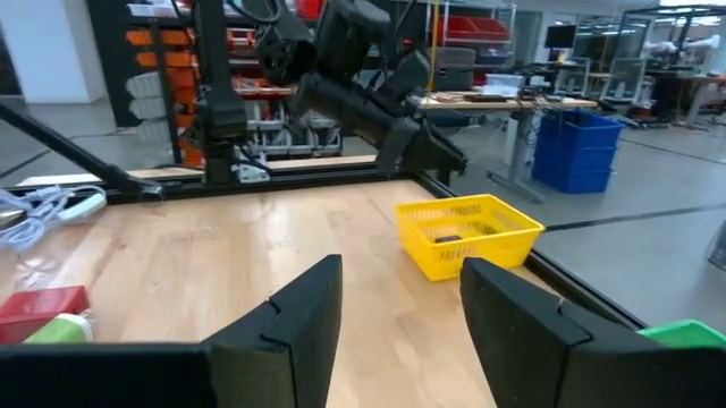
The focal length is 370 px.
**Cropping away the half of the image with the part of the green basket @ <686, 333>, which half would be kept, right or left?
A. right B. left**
B. left

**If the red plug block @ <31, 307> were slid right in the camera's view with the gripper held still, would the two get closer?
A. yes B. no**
A. yes

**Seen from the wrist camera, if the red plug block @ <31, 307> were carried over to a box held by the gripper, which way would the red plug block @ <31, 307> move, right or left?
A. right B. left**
A. right

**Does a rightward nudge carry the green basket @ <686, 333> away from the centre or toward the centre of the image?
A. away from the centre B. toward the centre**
A. away from the centre

